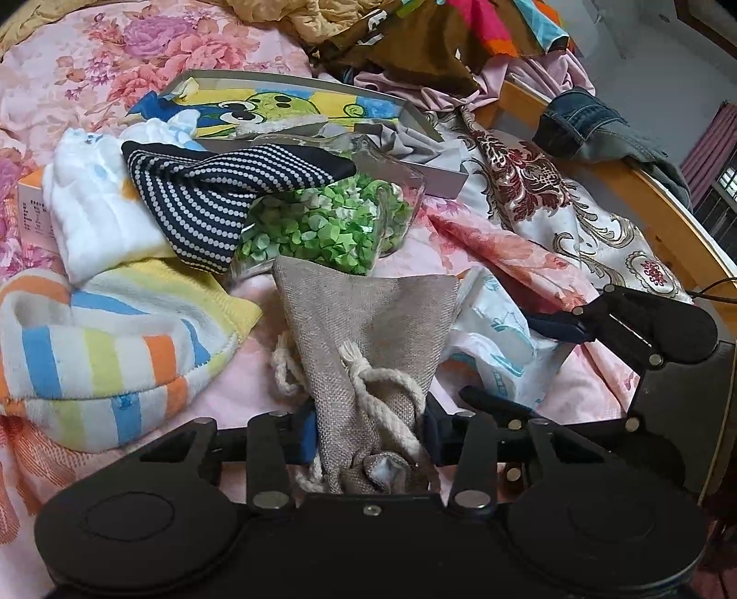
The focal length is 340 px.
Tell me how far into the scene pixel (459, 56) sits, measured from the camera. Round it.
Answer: 45cm
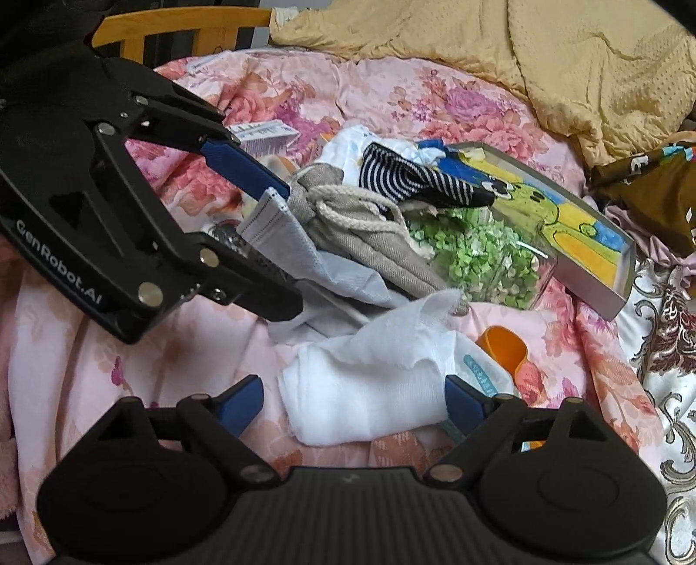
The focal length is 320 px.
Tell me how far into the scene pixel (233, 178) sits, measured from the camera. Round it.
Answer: 16cm
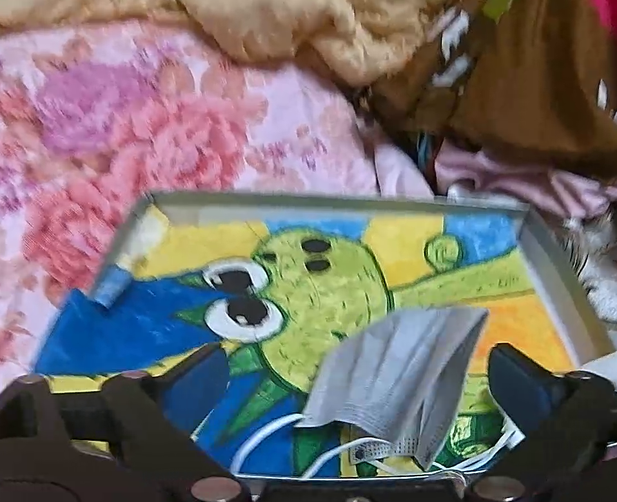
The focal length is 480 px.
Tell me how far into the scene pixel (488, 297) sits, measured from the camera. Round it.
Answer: 36cm
